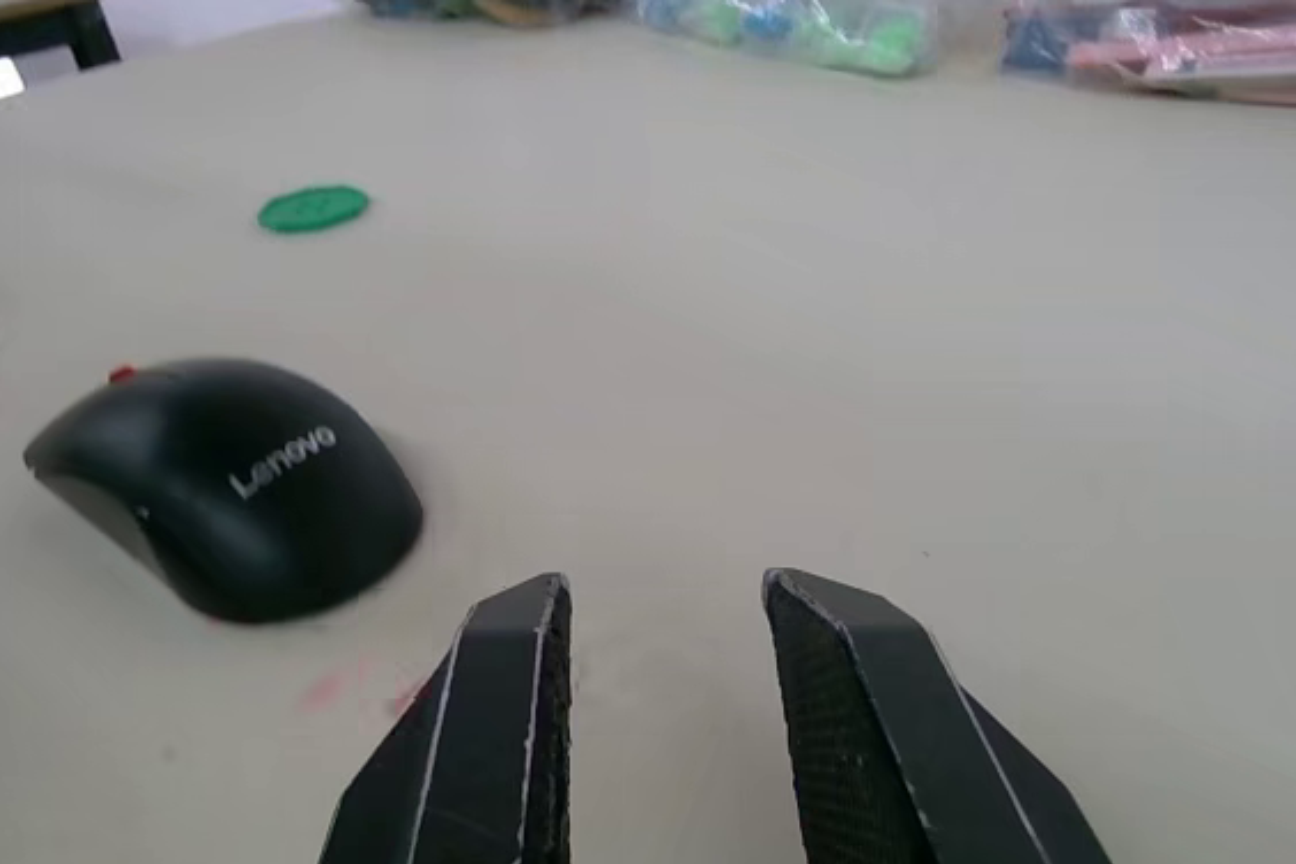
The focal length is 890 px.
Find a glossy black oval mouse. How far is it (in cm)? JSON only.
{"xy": [235, 476], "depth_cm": 19.7}
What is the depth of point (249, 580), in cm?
19.4
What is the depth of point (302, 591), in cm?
19.7
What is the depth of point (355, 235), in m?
0.371
